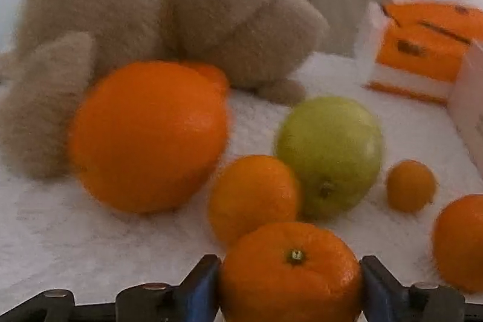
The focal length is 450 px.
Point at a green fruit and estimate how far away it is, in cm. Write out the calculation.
Location: (328, 154)
Endpoints: (308, 98), (357, 204)
Size in pixels = √((357 - 308)² + (204 - 98)²) = 117 px
Real size ≈ 5.9 cm
Depth = focal length × real size / size in pixels = 450 × 5.9 / 117 = 22.7 cm
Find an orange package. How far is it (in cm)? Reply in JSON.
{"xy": [437, 39], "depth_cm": 37.3}
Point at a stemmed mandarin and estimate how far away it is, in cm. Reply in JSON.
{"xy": [292, 284], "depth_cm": 11.4}
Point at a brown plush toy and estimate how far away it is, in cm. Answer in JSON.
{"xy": [165, 17], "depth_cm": 28.0}
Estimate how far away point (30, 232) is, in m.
0.18
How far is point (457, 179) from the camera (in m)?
0.29
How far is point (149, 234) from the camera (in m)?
0.20
